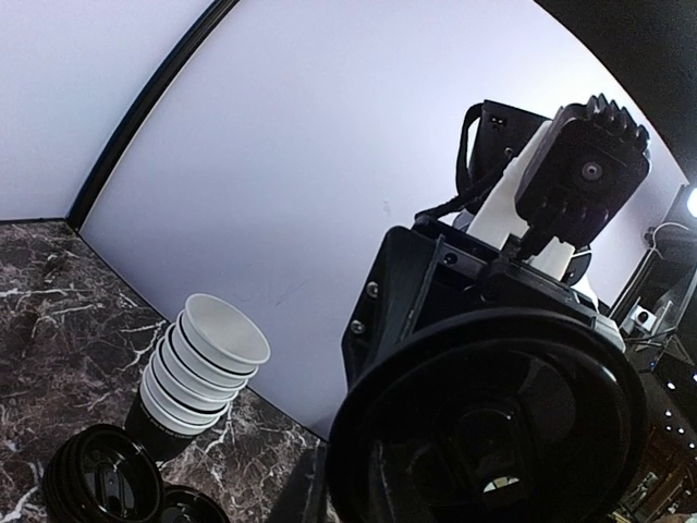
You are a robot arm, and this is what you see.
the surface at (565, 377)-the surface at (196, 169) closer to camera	The surface at (565, 377)
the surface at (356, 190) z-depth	64.6 centimetres
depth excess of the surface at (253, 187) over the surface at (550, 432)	56.3 centimetres
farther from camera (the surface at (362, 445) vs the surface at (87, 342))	The surface at (87, 342)
